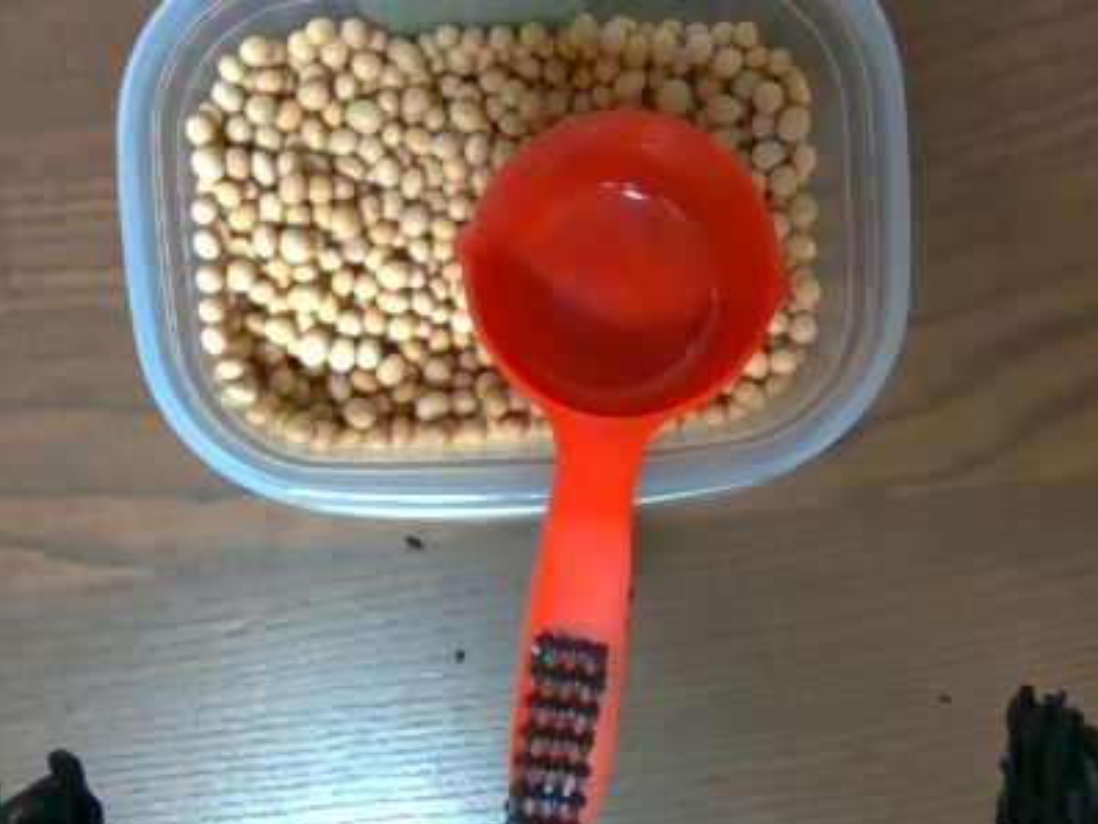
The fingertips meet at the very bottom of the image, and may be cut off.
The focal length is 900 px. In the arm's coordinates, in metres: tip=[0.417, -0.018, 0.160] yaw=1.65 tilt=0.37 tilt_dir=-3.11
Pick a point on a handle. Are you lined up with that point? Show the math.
Handle: pixel (576, 609)
Spot straight below the gripper: (515, 636)
Error right in the picture ≈ 0.012 m
Error up in the picture ≈ 0.006 m
Picture right, in the arm's axes = (cos(yaw), sin(yaw)) = (cos(1.65), sin(1.65)) = (-0.079, 0.997)
Picture up, in the arm's axes = (-sin(yaw), cos(yaw)) = (-0.997, -0.079)
Move = error right × picture right + error up × picture up = 0.012 × (-0.079, 0.997) + 0.006 × (-0.997, -0.079) = (-0.007, 0.011) m
Goal = tip + move = (0.417, -0.018) + (-0.007, 0.011) = (0.410, -0.007) m
Length of the move = √((-0.007)² + 0.011²) = 0.013 m
Lined up (within 0.02 m)? 0.013 < 0.02, so yes
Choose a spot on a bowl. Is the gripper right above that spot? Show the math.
Bowl: pixel (706, 460)
Spot straight below the gripper: (515, 636)
Error right in the picture ≈ 0.041 m
Error up in the picture ≈ 0.036 m
Picture right, in the arm's axes = (cos(yaw), sin(yaw)) = (cos(1.65), sin(1.65)) = (-0.079, 0.997)
Picture up, in the arm's axes = (-sin(yaw), cos(yaw)) = (-0.997, -0.079)
Move = error right × picture right + error up × picture up = 0.041 × (-0.079, 0.997) + 0.036 × (-0.997, -0.079) = (-0.039, 0.038) m
Goal = tip + move = (0.417, -0.018) + (-0.039, 0.038) = (0.378, 0.020) m
Length of the move = √((-0.039)² + 0.038²) = 0.054 m
Lined up (within 0.02 m)? 0.054 ≥ 0.02, so no
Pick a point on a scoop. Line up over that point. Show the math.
Scoop: pixel (626, 286)
Spot straight below the gripper: (515, 636)
Error right in the picture ≈ 0.023 m
Error up in the picture ≈ 0.073 m
Picture right, in the arm's axes = (cos(yaw), sin(yaw)) = (cos(1.65), sin(1.65)) = (-0.079, 0.997)
Picture up, in the arm's axes = (-sin(yaw), cos(yaw)) = (-0.997, -0.079)
Move = error right × picture right + error up × picture up = 0.023 × (-0.079, 0.997) + 0.073 × (-0.997, -0.079) = (-0.075, 0.017) m
Goal = tip + move = (0.417, -0.018) + (-0.075, 0.017) = (0.342, -0.001) m
Length of the move = √((-0.075)² + 0.017²) = 0.077 m
Lined up before moving (within 0.02 m)? 0.077 ≥ 0.02, so no
